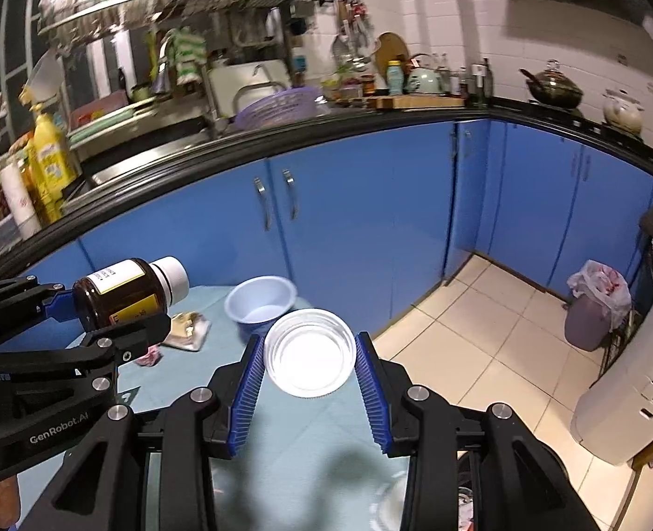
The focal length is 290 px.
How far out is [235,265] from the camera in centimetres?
56.2

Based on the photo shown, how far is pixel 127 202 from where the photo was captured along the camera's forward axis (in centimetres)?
37.3

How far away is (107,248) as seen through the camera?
37.9 cm

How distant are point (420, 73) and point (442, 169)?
648 millimetres

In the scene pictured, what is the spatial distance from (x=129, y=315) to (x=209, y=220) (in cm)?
40.0

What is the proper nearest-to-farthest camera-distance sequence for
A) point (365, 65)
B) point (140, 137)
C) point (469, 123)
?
point (140, 137) < point (469, 123) < point (365, 65)

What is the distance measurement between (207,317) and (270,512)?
282mm

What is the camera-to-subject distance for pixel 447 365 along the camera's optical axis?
0.932 metres

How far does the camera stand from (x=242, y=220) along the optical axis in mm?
531

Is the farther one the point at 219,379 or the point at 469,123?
the point at 469,123

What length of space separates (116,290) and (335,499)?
0.223 m

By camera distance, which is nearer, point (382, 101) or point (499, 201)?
point (382, 101)

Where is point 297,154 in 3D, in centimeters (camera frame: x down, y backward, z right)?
(-22.4, -54.8, -5.6)

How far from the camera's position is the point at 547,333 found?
3.110 feet

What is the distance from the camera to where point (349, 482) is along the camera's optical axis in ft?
0.627

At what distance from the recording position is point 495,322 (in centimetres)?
105.8

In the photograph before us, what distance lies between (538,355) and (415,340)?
0.543 m

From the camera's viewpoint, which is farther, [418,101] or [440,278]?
[440,278]

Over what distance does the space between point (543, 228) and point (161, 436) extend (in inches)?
56.90

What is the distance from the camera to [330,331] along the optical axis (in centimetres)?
12.8

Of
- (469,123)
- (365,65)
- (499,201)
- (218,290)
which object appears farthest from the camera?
(499,201)

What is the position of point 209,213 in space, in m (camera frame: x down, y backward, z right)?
(-0.094, -0.482, -0.210)

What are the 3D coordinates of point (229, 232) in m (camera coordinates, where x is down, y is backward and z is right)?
(-0.064, -0.523, -0.185)
